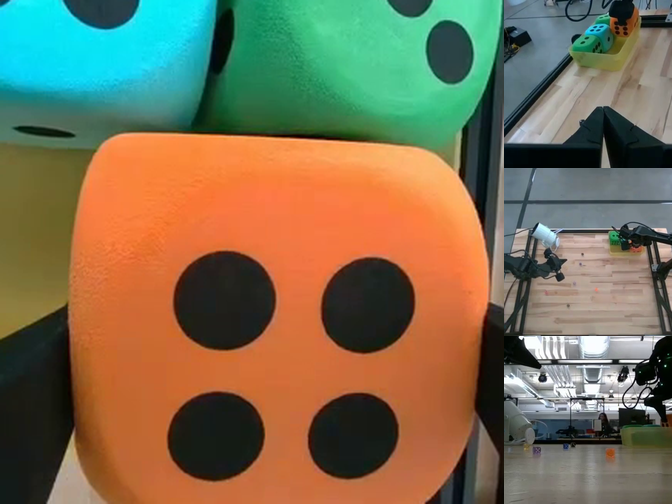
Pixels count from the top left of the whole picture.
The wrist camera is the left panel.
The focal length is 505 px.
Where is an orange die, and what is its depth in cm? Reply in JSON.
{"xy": [277, 326], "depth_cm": 8.9}
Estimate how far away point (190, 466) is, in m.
0.091
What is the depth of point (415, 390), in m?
0.093
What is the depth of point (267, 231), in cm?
8.7
